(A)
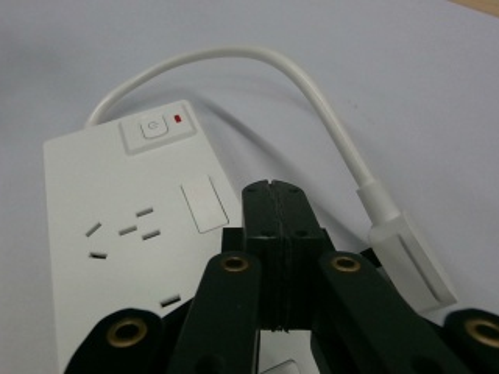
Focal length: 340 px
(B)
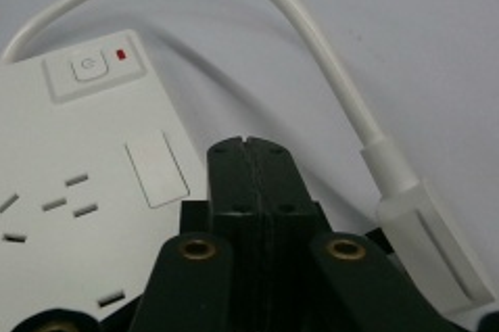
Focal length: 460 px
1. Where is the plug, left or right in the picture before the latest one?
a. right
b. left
a.
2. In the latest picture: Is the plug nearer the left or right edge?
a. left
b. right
b.
